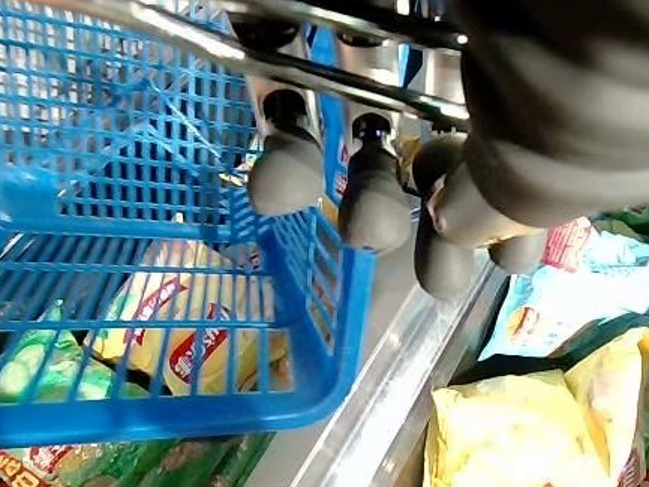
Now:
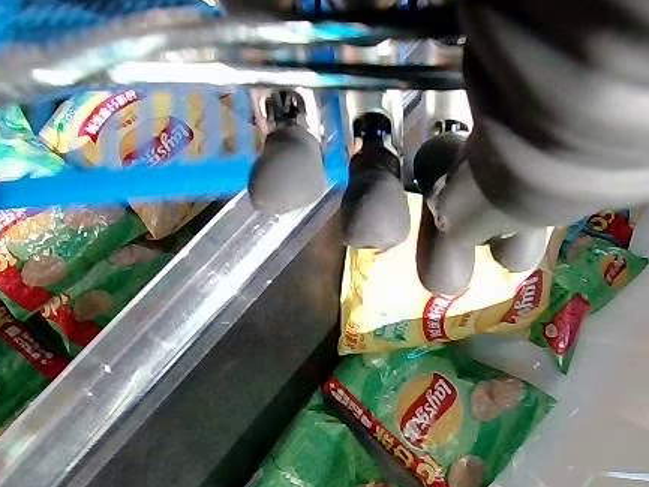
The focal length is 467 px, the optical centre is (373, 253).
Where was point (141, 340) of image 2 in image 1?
out of view
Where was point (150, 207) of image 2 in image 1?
hidden
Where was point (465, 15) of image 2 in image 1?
on the gripper
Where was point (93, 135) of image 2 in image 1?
[138, 337]
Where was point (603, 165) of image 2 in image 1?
on the gripper
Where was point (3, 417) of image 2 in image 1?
out of view
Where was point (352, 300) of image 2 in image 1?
out of view
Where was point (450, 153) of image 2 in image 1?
on the gripper
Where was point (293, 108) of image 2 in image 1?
on the gripper
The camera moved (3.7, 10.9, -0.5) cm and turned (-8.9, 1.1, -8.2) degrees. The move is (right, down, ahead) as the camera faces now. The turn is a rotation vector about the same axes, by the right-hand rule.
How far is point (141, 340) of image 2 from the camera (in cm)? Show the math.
Same point in image 1: out of view, so can't triangulate
Estimated depth ≈ 30.7 cm
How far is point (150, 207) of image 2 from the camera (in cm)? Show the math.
Same point in image 1: hidden, so can't triangulate
Estimated depth ≈ 54.2 cm
